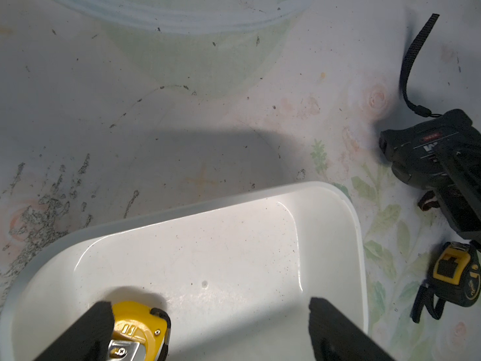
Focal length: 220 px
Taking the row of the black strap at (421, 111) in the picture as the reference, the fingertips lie below it.
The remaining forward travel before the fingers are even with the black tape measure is 14 cm.
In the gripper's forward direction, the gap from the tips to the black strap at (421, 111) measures 23 cm.
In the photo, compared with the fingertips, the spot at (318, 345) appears lower.
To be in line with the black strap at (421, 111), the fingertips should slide 27 cm to the right.
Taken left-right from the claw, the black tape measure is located 32 cm to the right.
